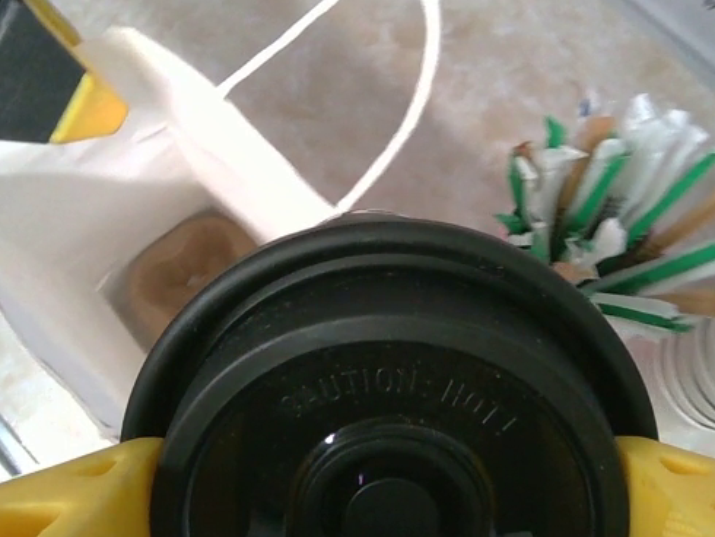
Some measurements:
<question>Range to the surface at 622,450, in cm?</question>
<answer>8.4 centimetres</answer>
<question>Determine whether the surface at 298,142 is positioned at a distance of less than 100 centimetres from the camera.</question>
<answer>yes</answer>
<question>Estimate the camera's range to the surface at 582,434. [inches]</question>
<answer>3.1 inches</answer>
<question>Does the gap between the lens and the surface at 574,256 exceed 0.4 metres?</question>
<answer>no</answer>
